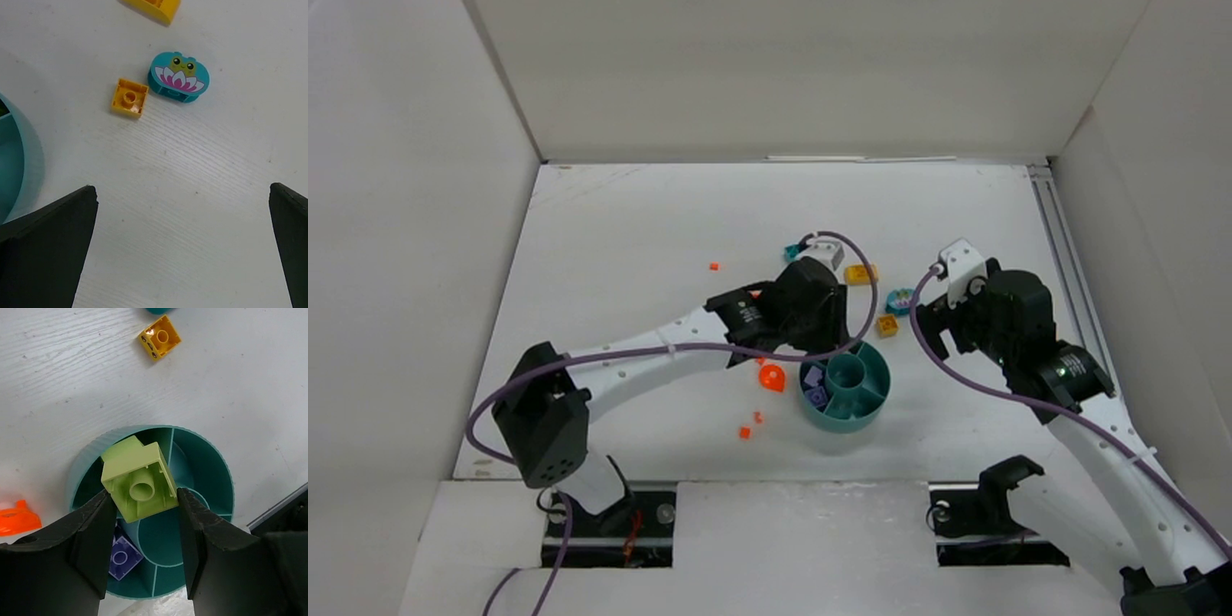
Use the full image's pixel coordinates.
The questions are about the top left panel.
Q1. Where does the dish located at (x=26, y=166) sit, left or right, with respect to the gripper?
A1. left

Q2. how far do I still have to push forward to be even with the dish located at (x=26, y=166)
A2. About 1.9 inches.

